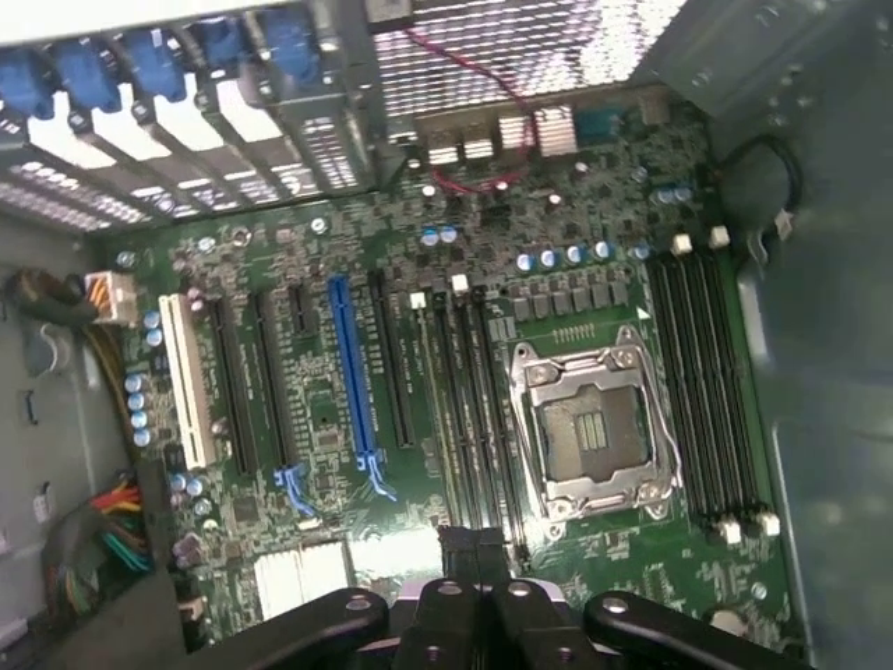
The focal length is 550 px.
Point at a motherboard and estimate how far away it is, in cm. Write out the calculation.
Pixel: (367, 370)
Endpoints: (169, 476), (748, 366)
Span in pixels = √((748 − 169)² + (476 − 366)²) = 589 px
Physical span ≈ 30.9 cm
Distance = focal length × physical span / span in pixels = 550 × 30.9 / 589 = 28.9 cm
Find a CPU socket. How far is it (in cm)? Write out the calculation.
Pixel: (600, 452)
Endpoints: (583, 351), (607, 511)
Span in pixels = √((607 − 583)² + (511 − 351)²) = 162 px
Physical span ≈ 8.4 cm
Distance = focal length × physical span / span in pixels = 550 × 8.4 / 162 = 28.5 cm
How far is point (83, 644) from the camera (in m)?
0.20
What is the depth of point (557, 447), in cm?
28.6
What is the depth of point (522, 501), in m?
0.29
